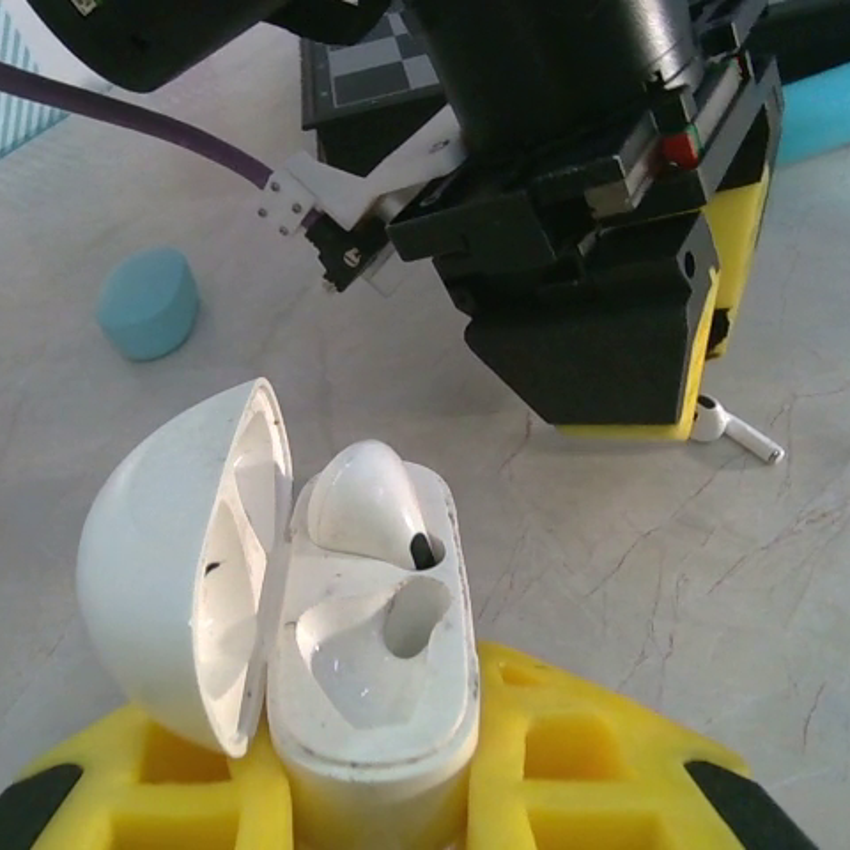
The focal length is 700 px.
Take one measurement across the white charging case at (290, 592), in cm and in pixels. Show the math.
Actual size ~ 4.3 cm
Opposite edges: (128, 457), (475, 747)
Size in the image = sqrt((475 - 128)**2 + (747 - 457)**2) = 452 px
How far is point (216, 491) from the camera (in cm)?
6.6
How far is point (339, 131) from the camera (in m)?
0.356
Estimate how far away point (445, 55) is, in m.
0.157
